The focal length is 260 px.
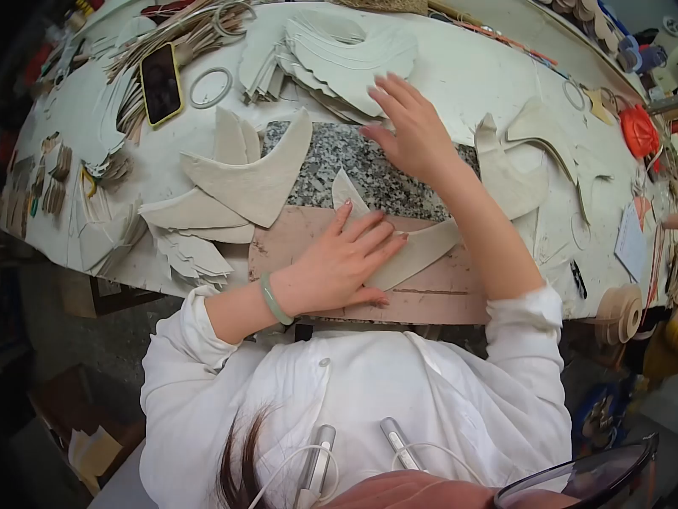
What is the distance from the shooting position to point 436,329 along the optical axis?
48.1 centimetres

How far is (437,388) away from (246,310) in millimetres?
214

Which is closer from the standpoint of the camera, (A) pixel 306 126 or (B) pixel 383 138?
(B) pixel 383 138

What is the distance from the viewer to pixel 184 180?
31.2 centimetres

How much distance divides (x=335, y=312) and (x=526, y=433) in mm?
277

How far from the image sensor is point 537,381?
17.3 centimetres

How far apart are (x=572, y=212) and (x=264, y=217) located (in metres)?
0.586

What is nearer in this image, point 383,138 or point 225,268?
point 383,138

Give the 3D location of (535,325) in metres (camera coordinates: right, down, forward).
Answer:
(0.207, 0.078, 0.214)

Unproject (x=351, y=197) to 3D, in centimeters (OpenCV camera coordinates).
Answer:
(1.6, -7.7, 34.6)

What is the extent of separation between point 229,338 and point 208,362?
0.041 metres

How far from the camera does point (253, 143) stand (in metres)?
0.326

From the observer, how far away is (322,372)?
23.1 centimetres

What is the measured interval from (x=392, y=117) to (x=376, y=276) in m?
0.205

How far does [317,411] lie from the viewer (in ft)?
0.636

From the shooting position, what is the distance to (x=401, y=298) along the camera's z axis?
0.354 meters

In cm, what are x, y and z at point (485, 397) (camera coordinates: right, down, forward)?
(13.3, 13.5, 18.9)

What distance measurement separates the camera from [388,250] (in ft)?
1.045

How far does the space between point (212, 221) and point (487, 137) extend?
16.16 inches

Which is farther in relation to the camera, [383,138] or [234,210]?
[234,210]

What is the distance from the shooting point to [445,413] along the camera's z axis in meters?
0.185
